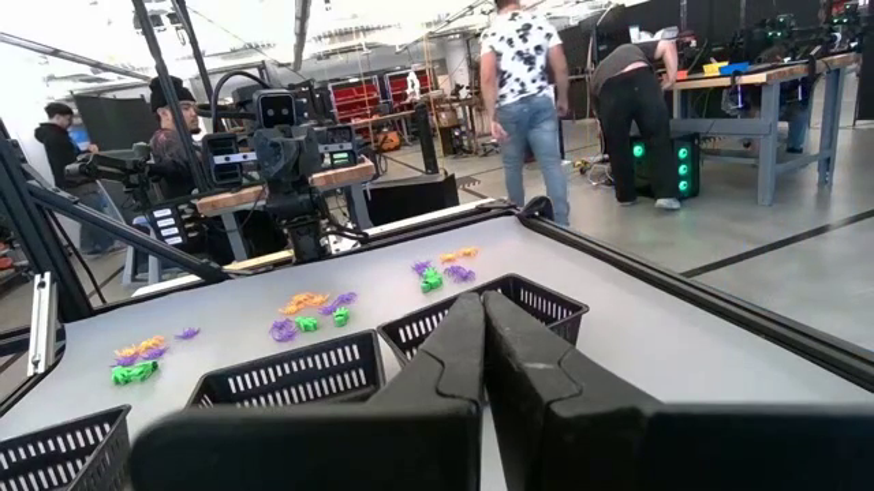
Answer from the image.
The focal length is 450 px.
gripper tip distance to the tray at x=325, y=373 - 32 centimeters
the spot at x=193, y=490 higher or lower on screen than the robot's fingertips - lower
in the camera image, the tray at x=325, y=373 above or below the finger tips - below
